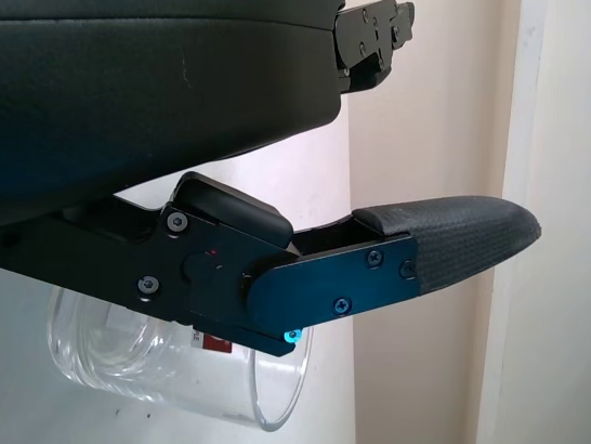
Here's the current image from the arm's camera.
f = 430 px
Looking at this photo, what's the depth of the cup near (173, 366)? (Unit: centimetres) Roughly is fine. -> Around 14 cm.
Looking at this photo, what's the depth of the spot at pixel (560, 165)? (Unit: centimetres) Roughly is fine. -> Around 64 cm.
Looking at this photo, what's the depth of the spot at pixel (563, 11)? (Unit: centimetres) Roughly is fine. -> Around 56 cm.
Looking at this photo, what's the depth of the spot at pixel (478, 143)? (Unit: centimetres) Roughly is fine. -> Around 63 cm.
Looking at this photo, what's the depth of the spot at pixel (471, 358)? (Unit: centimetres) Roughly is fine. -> Around 81 cm.
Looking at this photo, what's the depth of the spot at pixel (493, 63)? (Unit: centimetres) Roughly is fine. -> Around 59 cm.
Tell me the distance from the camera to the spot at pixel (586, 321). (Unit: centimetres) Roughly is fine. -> Around 73 cm.
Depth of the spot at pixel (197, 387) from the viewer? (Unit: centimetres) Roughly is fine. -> Around 14 cm.
